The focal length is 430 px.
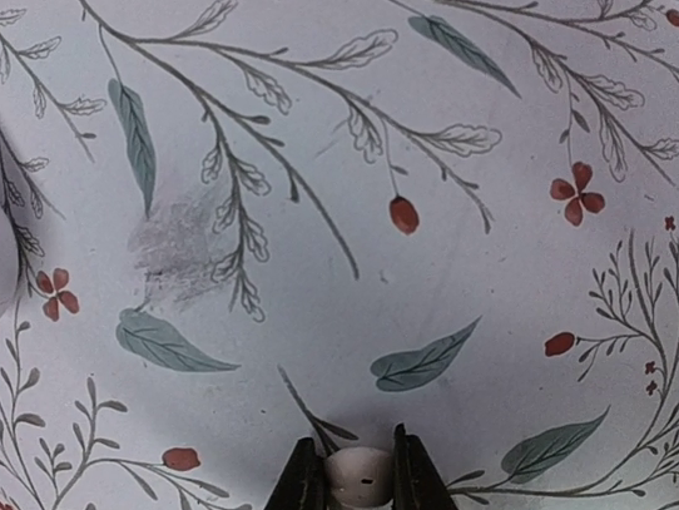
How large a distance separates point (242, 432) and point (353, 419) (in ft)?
0.091

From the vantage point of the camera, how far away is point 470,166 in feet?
0.290

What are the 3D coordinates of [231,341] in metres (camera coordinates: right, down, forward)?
(-0.025, 0.020, 0.095)

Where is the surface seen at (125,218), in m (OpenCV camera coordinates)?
(-0.051, -0.008, 0.093)

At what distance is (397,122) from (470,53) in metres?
0.024

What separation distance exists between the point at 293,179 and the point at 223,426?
62 millimetres

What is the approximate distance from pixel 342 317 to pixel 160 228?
4.6 cm

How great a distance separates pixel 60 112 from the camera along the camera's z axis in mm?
90

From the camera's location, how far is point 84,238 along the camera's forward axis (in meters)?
0.094

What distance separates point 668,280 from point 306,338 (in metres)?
0.094

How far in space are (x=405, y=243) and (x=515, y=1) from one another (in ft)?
0.211

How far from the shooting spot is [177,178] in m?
0.091

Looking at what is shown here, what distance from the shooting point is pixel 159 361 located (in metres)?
0.096

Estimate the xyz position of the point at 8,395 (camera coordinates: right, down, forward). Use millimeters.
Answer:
(-103, 45, 101)

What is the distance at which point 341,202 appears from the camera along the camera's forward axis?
9.0cm

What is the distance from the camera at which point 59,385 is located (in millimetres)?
99

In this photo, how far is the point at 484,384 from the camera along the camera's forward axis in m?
0.094

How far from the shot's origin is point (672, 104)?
84 mm
